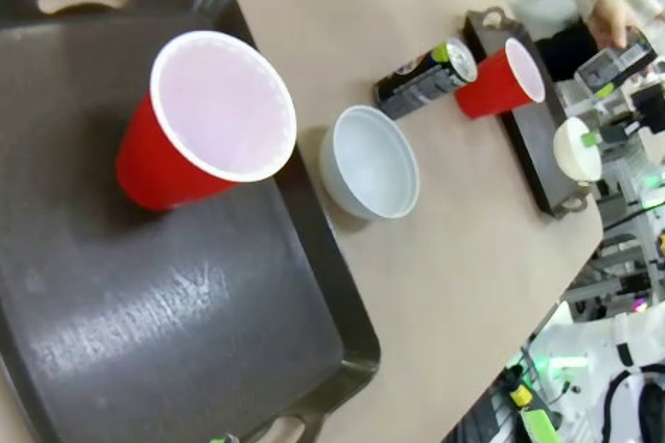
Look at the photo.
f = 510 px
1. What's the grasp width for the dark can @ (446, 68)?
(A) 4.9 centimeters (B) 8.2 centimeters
A
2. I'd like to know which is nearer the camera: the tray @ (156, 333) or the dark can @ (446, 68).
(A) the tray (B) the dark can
A
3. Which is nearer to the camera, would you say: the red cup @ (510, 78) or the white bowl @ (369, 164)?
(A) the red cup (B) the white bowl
B
